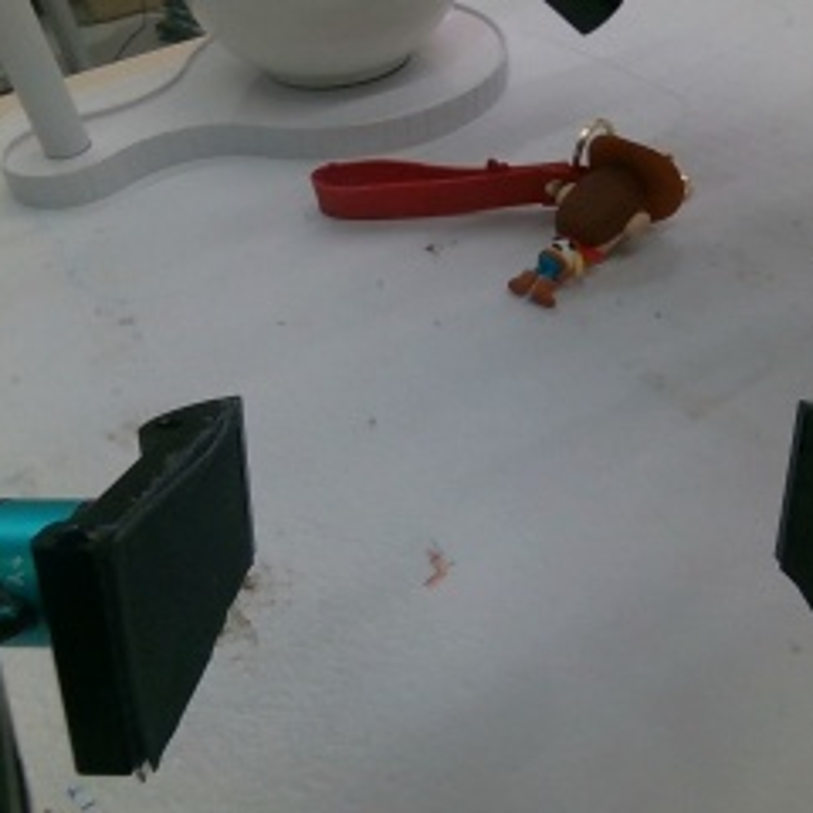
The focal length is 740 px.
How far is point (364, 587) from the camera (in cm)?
18.7
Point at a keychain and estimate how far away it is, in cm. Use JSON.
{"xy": [621, 188], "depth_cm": 26.0}
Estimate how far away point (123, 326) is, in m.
0.263
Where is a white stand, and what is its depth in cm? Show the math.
Pixel: (221, 110)
Edge pixels: (8, 148), (505, 61)
Size in pixels = √((505 - 8)² + (148 - 61)²) = 505 px
Real size ≈ 23.9 cm
Distance = focal length × real size / size in pixels = 740 × 23.9 / 505 = 35.0 cm
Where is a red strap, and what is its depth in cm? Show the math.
Pixel: (367, 191)
Edge pixels: (316, 189), (547, 189)
Size in pixels = 547 - 316 = 231 px
Real size ≈ 9.0 cm
Distance = focal length × real size / size in pixels = 740 × 9.0 / 231 = 28.8 cm
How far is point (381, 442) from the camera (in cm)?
21.9
